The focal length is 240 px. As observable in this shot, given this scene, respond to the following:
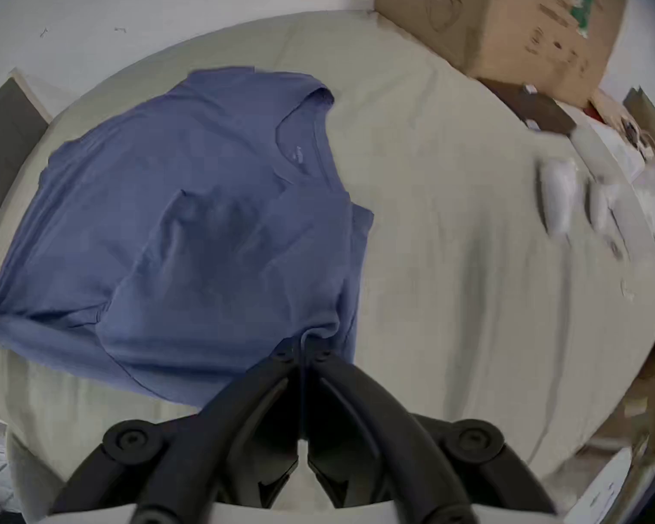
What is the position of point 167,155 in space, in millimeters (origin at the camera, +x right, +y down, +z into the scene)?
(-210, -139, 254)

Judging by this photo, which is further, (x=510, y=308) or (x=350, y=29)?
(x=350, y=29)

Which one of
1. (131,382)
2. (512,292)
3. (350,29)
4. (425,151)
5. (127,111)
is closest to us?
(131,382)

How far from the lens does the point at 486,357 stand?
16.7 cm

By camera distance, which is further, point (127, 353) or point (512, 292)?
point (512, 292)

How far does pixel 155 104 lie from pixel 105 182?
0.184 m

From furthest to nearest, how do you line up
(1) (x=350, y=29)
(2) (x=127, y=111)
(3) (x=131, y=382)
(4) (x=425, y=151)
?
(1) (x=350, y=29) → (2) (x=127, y=111) → (4) (x=425, y=151) → (3) (x=131, y=382)

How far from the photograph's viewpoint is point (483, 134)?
0.264 meters

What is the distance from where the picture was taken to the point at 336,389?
0.243ft

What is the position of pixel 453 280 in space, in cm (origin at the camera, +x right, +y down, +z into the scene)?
(10.7, 1.7, 19.1)

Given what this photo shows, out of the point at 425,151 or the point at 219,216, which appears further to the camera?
the point at 425,151

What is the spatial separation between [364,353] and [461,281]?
101 millimetres

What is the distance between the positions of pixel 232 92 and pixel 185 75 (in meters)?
0.226

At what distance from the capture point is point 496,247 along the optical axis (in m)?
0.203

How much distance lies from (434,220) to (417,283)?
0.064 meters

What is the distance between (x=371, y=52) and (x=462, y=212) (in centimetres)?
38.6

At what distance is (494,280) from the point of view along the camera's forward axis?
19.1cm

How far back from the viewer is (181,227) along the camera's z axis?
0.206m

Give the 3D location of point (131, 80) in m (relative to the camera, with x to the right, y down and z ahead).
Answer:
(-0.554, -0.516, 0.408)

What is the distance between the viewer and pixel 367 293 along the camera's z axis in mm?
188

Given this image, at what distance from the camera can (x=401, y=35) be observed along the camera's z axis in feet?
1.360

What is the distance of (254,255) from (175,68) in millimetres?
588

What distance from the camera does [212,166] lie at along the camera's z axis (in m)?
0.240
